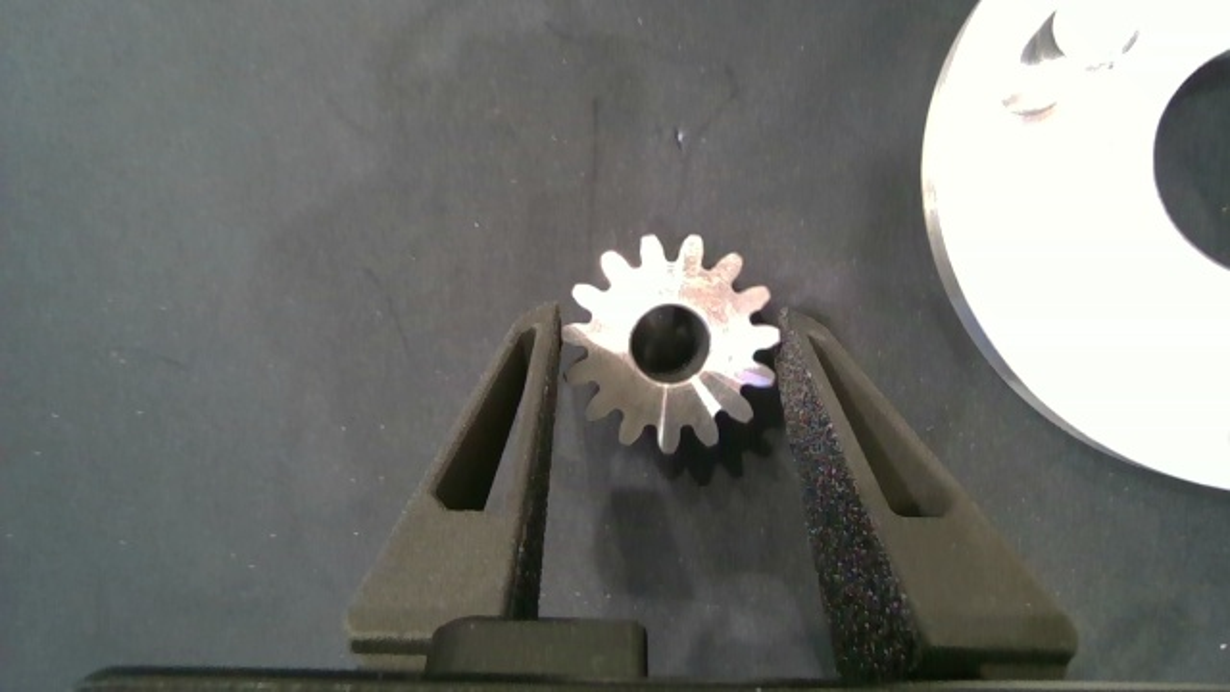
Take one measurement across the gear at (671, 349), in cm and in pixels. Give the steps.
Real size ≈ 3.7 cm
Edge pixels: (671, 262), (671, 450)
Size in the image = 450 - 262 = 188 px
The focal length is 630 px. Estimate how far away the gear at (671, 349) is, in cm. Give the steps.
Depth = focal length · real size / size in the image = 630 · 3.7 / 188 = 12.4 cm
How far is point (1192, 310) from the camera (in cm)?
13.1
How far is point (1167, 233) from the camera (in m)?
0.132
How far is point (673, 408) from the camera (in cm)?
12.1
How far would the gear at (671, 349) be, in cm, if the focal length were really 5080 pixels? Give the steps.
Depth = focal length · real size / size in the image = 5080 · 3.7 / 188 = 100.0 cm
